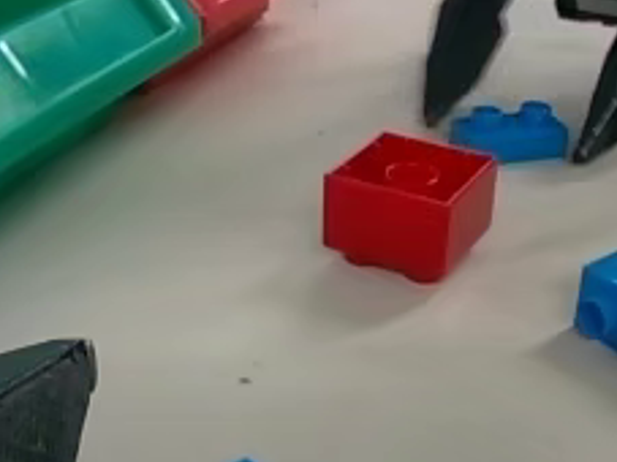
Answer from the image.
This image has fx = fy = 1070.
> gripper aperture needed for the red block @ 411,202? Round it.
4 cm
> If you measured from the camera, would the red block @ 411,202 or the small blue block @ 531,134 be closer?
The red block
